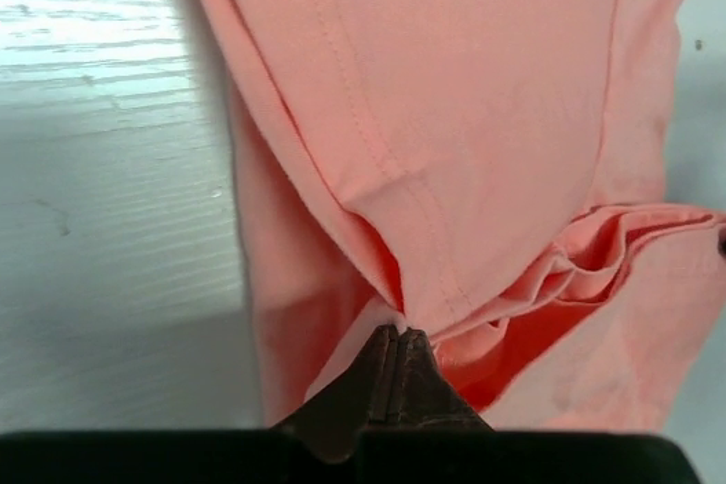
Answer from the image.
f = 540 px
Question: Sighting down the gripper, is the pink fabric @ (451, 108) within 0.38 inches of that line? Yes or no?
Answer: No.

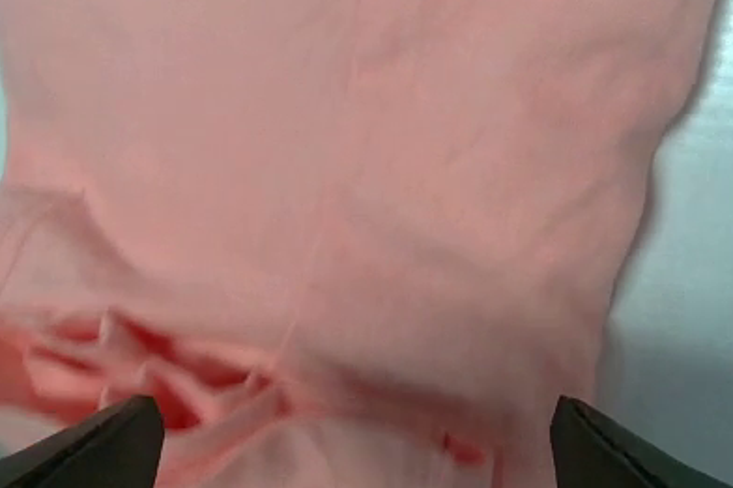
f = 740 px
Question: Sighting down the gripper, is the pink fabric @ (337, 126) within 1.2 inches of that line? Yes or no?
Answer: Yes.

